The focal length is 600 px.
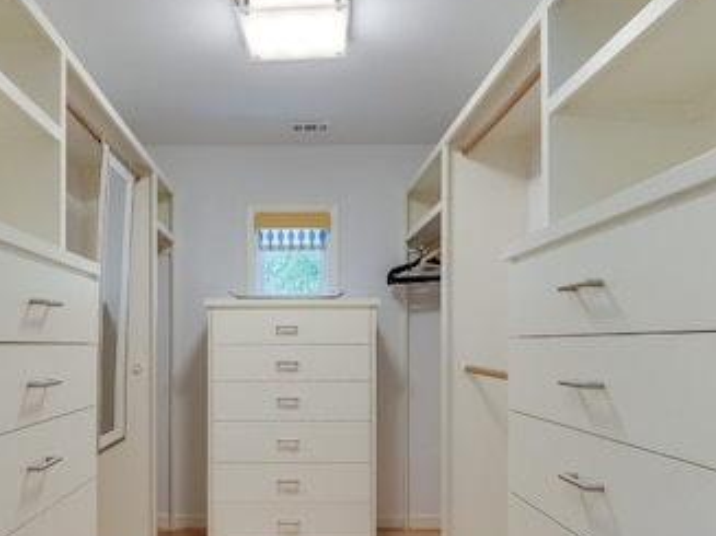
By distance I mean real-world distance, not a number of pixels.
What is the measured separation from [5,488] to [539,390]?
3.37 feet

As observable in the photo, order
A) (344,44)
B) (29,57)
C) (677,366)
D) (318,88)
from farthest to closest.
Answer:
(318,88), (344,44), (29,57), (677,366)

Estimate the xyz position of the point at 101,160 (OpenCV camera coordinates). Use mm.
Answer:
(-925, -381, 2085)

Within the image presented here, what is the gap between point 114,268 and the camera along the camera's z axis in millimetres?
2190

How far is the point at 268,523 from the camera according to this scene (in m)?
2.61

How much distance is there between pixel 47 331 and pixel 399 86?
193 cm

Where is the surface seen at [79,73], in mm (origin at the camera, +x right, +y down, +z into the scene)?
(-820, -566, 1717)

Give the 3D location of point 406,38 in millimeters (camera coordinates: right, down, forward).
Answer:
(146, -795, 2271)

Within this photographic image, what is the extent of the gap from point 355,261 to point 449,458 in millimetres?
1317

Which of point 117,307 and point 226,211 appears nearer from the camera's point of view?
point 117,307

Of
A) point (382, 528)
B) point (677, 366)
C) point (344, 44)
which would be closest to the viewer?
point (677, 366)

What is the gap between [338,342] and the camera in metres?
2.75

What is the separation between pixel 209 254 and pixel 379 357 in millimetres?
1096

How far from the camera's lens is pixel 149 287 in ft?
8.74

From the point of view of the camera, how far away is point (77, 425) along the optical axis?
4.26 feet

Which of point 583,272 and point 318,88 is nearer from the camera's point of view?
point 583,272

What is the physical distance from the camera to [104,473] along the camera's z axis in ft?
8.22

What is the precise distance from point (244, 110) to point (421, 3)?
41.6 inches

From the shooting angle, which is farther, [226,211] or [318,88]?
[226,211]

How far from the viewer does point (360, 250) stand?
3387mm

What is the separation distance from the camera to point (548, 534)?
117cm

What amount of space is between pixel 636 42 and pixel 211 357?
2003 millimetres

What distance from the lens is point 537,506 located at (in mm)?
1228
